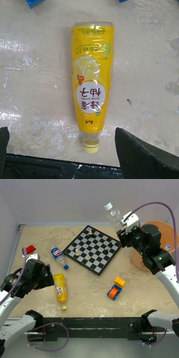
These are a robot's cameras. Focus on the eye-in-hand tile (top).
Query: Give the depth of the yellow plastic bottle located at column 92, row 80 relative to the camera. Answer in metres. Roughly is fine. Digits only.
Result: 0.27
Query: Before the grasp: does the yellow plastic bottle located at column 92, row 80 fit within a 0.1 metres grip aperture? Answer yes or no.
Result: Yes
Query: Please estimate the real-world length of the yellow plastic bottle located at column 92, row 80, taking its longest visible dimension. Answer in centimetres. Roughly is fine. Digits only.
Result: 22
